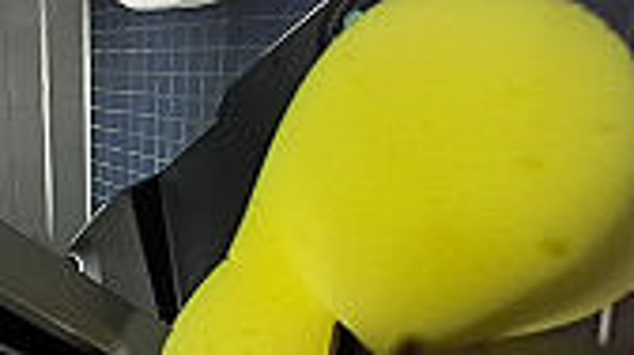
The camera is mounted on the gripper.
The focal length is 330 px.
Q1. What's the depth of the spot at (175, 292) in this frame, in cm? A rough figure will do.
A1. Close to 44 cm.

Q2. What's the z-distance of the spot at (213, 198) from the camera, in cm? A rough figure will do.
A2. It's about 41 cm away.

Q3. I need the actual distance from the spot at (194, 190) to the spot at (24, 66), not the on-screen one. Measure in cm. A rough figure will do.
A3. My estimate is 75 cm.

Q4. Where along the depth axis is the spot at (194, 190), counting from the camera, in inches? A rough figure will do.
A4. Its depth is about 17 in.

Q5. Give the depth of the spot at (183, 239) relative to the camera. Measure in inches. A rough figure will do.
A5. About 17 in.

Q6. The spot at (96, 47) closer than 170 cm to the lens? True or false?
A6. true

